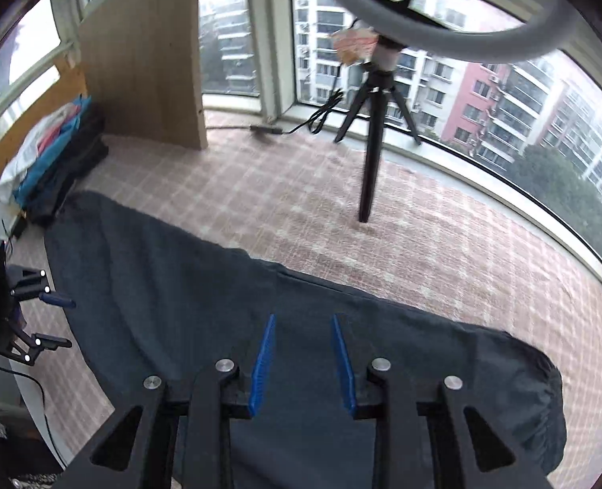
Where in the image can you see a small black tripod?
(371, 148)

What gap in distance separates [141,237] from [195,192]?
11.6cm

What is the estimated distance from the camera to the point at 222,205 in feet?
1.168

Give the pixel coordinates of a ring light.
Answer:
[453, 38]

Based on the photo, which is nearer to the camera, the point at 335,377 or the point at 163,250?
the point at 335,377

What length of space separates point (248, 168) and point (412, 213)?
0.896ft

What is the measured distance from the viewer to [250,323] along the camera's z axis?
254 mm

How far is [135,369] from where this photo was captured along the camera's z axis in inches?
8.98

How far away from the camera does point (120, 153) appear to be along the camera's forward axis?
480 mm

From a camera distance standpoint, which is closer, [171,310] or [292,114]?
[171,310]

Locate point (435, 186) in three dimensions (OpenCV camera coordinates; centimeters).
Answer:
(22.7, -10.0, 36.1)

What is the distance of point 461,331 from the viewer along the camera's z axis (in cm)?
22.2

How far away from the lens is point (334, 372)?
224mm

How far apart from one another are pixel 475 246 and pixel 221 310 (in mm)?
367

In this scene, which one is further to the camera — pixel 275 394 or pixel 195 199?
pixel 195 199

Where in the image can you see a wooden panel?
(150,61)

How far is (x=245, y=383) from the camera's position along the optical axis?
7.0cm

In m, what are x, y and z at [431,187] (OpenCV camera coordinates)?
(0.219, -0.098, 0.360)

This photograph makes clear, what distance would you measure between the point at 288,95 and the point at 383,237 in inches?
12.36

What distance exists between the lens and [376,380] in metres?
0.069
